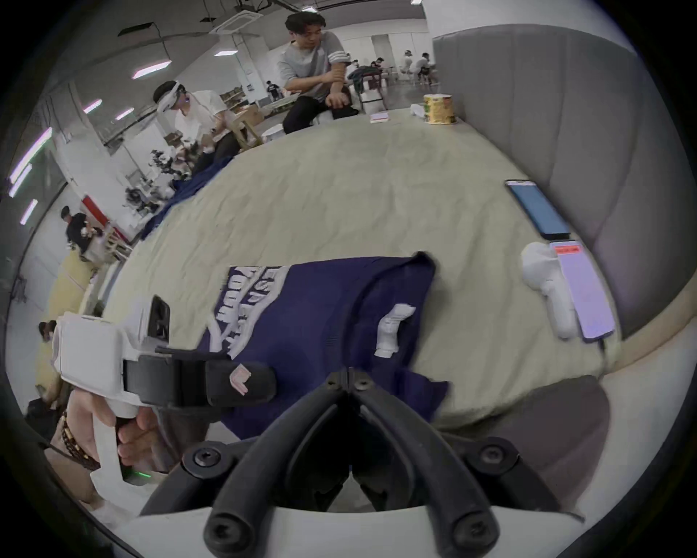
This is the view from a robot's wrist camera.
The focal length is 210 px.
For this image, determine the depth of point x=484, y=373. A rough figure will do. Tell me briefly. Roughly 0.17 m.
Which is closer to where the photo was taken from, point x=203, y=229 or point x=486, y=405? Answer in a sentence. Pretty sure it's point x=486, y=405.
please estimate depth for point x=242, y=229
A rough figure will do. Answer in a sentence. Point x=242, y=229 sits about 0.44 m away.
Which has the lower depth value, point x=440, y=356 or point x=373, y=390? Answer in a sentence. That's point x=373, y=390.
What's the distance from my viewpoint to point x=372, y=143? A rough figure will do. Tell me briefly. About 0.53 m from the camera.
